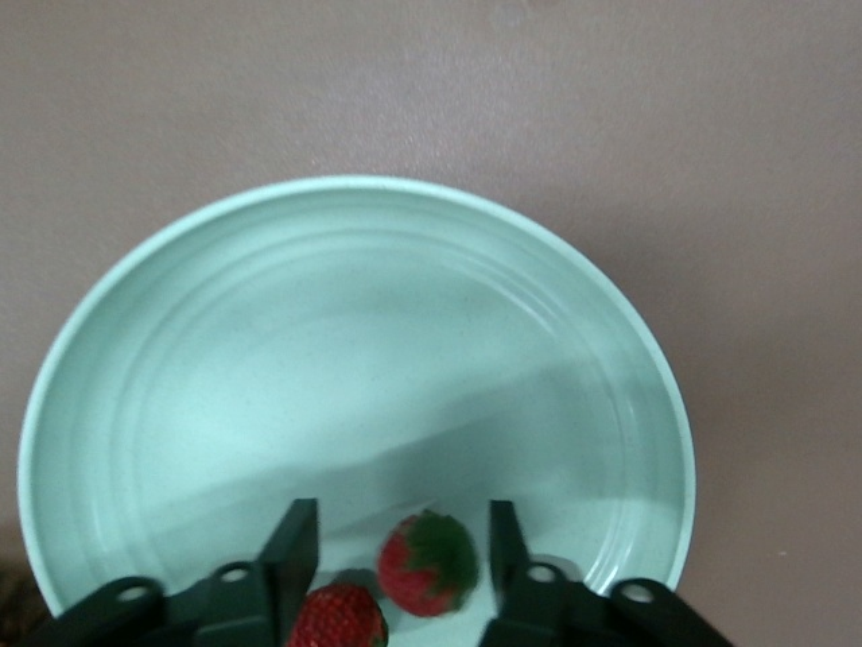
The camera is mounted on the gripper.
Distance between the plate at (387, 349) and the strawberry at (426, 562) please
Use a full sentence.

The strawberry at (426, 562) lies at a distance from the plate at (387, 349) of about 6.4 cm.

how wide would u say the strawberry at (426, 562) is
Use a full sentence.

The width across the strawberry at (426, 562) works out to 2.9 cm.

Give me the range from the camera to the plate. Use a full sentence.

The distance from the camera to the plate comes out to 16.5 cm.

